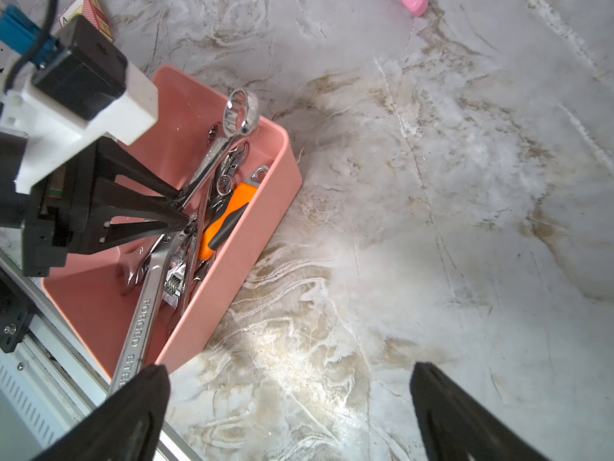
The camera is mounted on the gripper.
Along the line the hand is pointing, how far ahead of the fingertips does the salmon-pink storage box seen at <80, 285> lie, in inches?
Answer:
5.9 in along the approach axis.
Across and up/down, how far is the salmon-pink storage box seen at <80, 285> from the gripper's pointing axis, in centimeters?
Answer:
It's 21.9 cm to the left and 7.9 cm down.
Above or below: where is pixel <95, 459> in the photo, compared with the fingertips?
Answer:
Pixel <95, 459> appears below the fingertips in the photo.
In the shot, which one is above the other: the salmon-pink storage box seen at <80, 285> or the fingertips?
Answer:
In the shot, the salmon-pink storage box seen at <80, 285> is above the fingertips.
